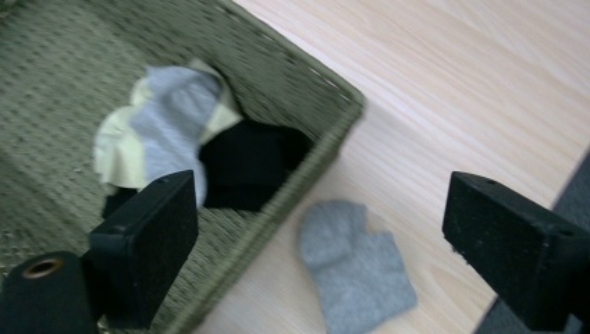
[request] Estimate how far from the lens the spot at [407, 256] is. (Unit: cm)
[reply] 27.5cm, roughly.
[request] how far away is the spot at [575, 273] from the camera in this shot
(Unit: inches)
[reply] About 2.4in from the camera.
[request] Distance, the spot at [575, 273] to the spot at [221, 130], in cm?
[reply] Best guess: 25.1cm.
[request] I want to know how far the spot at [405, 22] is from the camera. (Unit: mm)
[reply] That's 313mm.
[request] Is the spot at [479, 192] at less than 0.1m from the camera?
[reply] Yes
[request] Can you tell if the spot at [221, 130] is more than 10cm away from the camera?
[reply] Yes
